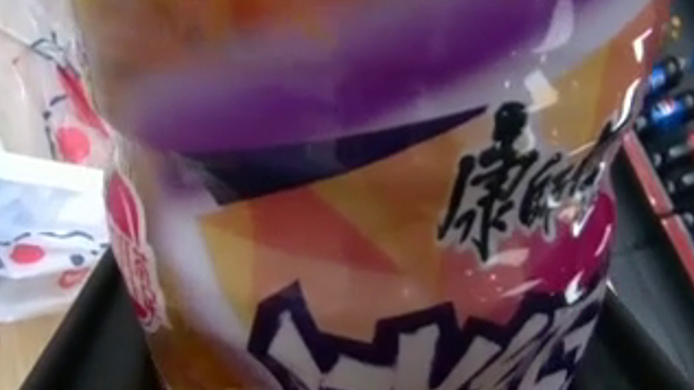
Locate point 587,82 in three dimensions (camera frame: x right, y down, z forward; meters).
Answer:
(0.021, -0.010, 0.065)

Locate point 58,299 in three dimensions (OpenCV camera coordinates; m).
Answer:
(-0.098, 0.035, 0.232)

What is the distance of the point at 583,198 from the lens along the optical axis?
0.234ft

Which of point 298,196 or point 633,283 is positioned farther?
point 633,283

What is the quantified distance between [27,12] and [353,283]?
0.324m

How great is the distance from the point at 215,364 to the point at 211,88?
1.21 inches

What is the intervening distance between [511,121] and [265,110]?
0.021m

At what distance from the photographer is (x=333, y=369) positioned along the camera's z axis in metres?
0.071

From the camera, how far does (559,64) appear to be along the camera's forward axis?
0.063 metres

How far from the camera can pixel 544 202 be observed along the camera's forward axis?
0.069 meters

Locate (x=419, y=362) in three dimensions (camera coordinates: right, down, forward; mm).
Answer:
(7, 17, 72)

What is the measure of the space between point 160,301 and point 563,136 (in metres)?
0.043

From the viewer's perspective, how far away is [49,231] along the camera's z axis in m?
0.232

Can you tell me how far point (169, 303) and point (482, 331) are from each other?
32mm

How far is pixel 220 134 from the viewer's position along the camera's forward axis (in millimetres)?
62

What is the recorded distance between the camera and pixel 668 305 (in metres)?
1.678

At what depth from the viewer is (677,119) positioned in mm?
1762

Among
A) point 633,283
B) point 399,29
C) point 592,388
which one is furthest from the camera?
point 633,283

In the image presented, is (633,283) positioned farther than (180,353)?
Yes

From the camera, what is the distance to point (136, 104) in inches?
2.50

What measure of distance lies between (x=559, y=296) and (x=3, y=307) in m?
0.192

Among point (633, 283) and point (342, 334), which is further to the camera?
point (633, 283)

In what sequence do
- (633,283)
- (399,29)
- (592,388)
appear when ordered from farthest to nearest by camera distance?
(633,283), (592,388), (399,29)
